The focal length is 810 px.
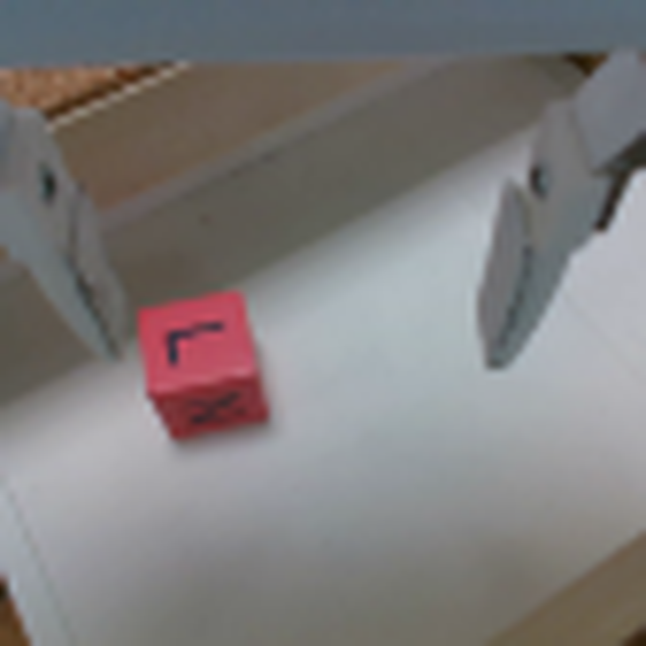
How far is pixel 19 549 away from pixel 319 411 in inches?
4.24

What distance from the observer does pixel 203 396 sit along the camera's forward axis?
0.26 m

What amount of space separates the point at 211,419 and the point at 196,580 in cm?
5.2

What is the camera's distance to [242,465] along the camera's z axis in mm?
276

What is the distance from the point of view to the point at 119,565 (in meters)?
0.26

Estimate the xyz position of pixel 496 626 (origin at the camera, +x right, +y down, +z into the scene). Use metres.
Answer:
(0.049, 0.091, 0.244)

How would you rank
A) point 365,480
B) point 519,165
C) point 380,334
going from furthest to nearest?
point 519,165
point 380,334
point 365,480

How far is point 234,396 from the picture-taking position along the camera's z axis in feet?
0.87

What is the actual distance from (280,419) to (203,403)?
31 millimetres

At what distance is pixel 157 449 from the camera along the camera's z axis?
0.28 m

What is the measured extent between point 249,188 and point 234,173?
0.01 m

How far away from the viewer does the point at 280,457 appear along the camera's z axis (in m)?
0.28

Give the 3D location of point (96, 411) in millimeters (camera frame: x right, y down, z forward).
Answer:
(-84, 31, 290)

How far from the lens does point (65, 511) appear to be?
0.27m

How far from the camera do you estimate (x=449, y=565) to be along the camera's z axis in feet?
0.83

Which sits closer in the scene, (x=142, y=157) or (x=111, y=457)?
(x=142, y=157)

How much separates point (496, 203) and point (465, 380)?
8.2 cm

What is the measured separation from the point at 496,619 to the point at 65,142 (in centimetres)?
18.6

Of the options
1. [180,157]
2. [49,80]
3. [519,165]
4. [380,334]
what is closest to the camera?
[49,80]

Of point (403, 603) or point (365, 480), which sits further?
point (365, 480)

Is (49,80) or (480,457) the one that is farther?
(480,457)

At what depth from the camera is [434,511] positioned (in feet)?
0.86

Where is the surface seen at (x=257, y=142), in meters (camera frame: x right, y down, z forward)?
(-0.031, -0.076, 0.338)
